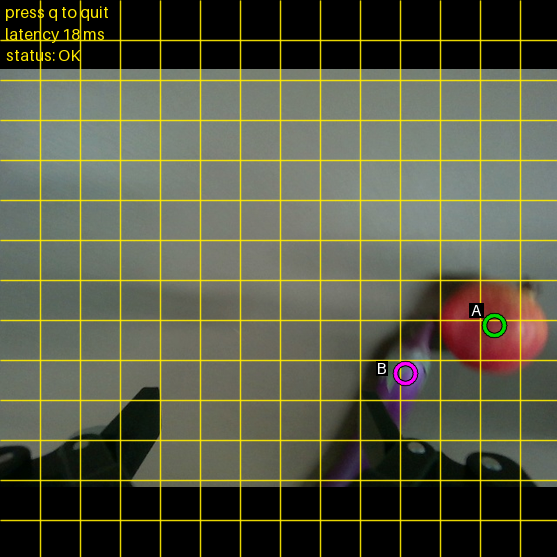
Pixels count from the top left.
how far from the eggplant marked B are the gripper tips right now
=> about 17.7 cm
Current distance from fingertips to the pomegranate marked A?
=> about 21.0 cm
